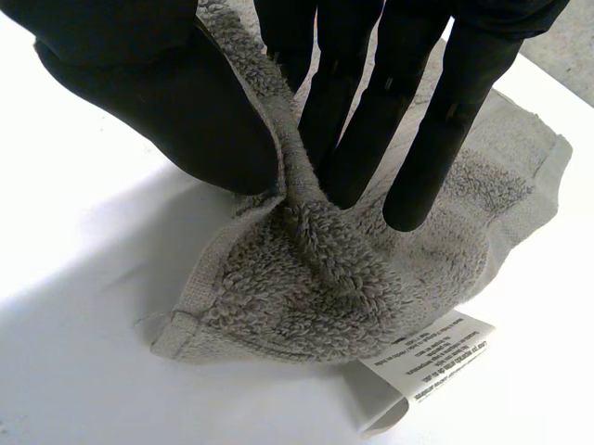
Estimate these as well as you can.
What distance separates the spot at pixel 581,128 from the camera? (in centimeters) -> around 41.7 cm
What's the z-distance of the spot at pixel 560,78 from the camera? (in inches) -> around 20.8 in
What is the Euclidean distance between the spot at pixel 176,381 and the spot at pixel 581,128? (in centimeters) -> around 49.2 cm
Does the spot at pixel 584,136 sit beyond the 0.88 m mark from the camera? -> no
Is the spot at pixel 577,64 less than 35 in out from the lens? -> yes
